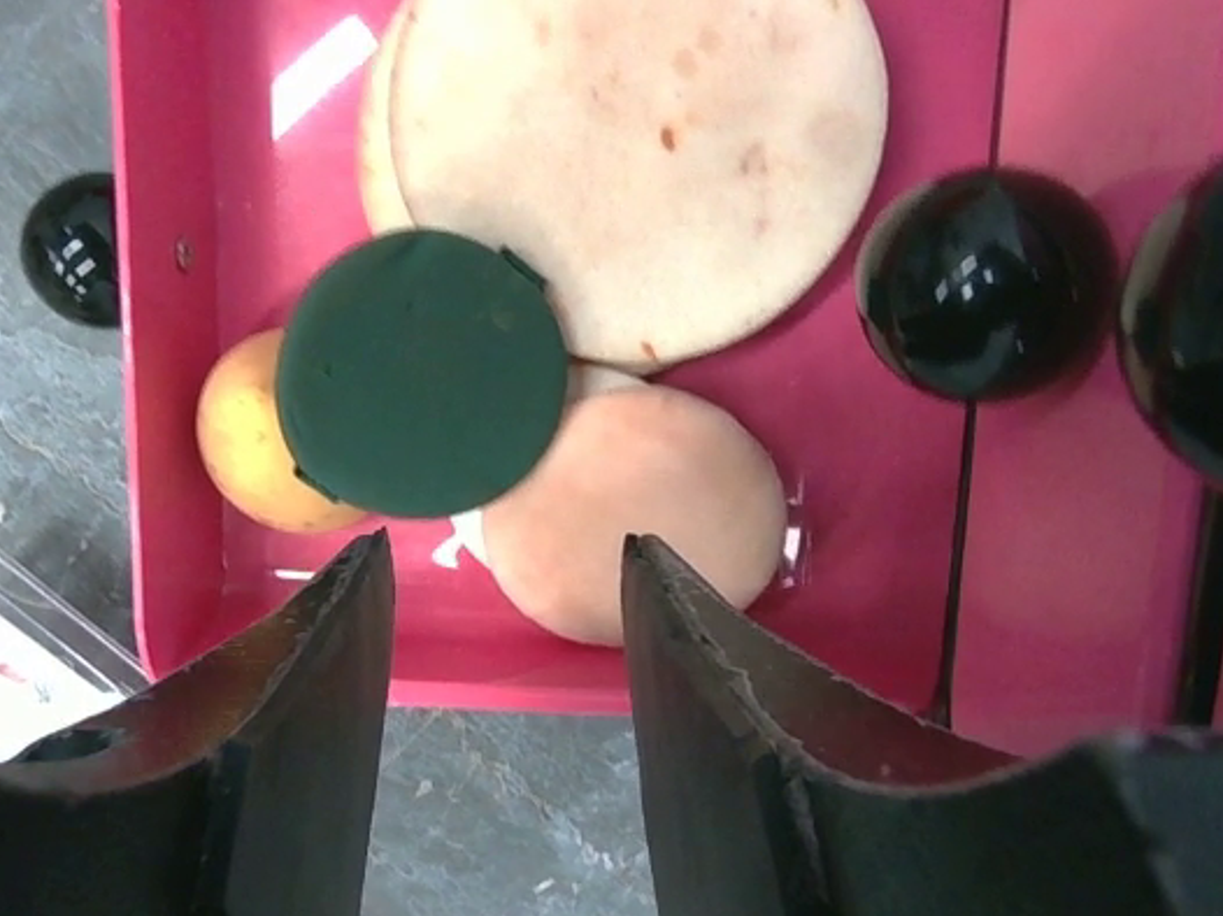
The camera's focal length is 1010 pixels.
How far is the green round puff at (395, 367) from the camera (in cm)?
17.8
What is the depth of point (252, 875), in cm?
6.8
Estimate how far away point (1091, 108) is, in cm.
12.8
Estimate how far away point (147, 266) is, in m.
0.179
